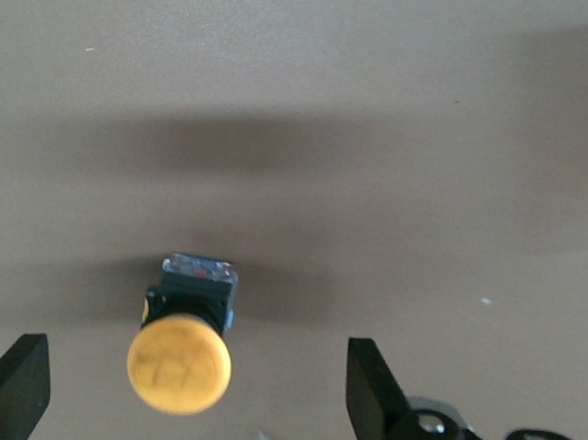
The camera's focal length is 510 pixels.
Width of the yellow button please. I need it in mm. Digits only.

38

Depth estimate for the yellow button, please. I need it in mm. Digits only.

186

